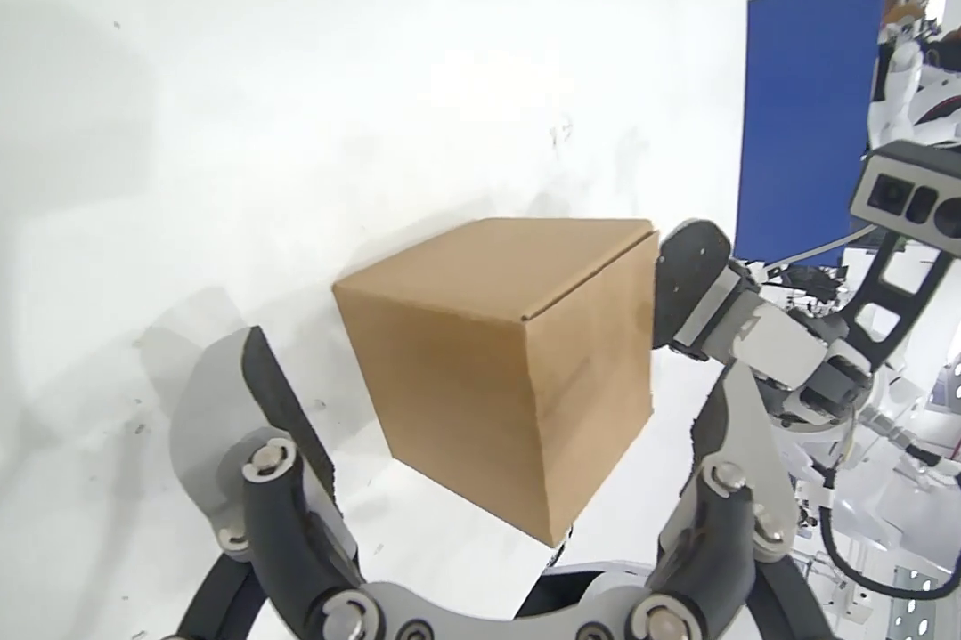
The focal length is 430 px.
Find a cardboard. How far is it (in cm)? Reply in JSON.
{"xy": [502, 343], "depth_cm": 10.5}
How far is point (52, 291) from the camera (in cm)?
8.9
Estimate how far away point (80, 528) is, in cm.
10.0
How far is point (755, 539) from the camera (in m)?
0.08
